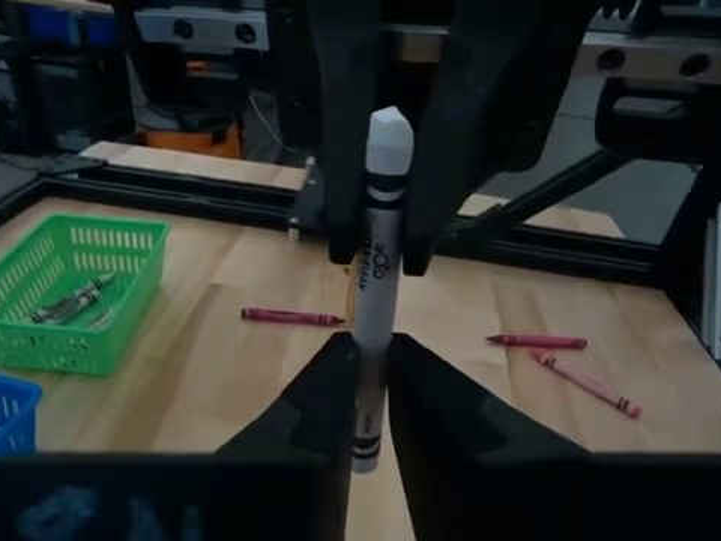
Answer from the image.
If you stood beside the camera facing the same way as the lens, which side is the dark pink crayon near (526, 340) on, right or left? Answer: right
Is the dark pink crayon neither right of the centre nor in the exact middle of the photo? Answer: no
